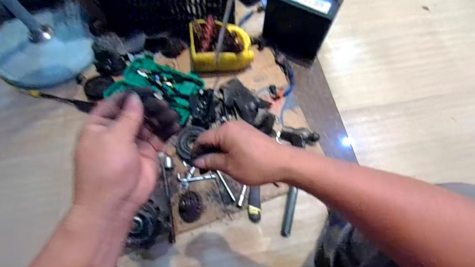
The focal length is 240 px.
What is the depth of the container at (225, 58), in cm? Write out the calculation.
Opposite edges: (189, 51), (253, 51)
Actual span ≈ 22.7 cm
Span in the image = 253 − 189 = 64 px
Distance from the camera = focal length × actual span / span in the image = 240 × 22.7 / 64 = 85.1 cm
